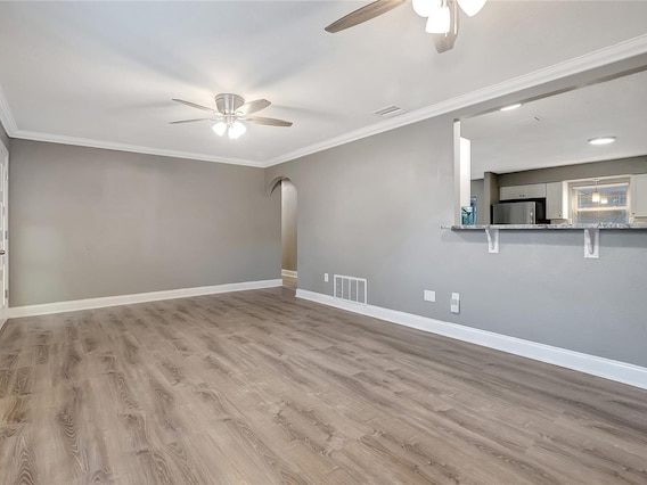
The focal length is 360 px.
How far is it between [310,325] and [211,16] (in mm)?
3230

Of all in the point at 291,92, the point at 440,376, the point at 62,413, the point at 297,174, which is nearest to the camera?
the point at 62,413

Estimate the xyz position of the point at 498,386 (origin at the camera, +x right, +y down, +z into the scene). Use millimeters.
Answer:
(1277, 1049, 2539)

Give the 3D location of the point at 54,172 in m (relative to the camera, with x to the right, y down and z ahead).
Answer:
(-3.79, -0.99, 5.17)

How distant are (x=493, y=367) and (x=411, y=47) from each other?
259 centimetres

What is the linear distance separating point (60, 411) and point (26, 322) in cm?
304

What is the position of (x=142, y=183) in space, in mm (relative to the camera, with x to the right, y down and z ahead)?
(-2900, -946, 5851)

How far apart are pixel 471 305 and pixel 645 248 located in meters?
1.49

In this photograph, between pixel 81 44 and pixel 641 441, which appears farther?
pixel 81 44

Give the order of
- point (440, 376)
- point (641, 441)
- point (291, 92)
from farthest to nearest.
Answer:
point (291, 92) > point (440, 376) > point (641, 441)

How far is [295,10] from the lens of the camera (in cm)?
216

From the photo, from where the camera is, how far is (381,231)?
457 centimetres

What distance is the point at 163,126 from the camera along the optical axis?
4.62 meters

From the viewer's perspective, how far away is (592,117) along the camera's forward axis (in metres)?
4.03

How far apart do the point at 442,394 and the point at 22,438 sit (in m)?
2.49

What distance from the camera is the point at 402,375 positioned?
9.11 ft

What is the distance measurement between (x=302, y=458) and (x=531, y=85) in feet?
11.0

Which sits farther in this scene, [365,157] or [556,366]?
[365,157]

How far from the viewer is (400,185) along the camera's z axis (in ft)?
14.0

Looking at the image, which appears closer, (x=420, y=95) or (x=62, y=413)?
(x=62, y=413)

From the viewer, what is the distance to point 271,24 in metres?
2.31

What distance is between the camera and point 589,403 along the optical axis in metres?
2.27

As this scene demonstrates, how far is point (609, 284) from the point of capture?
2.66 metres
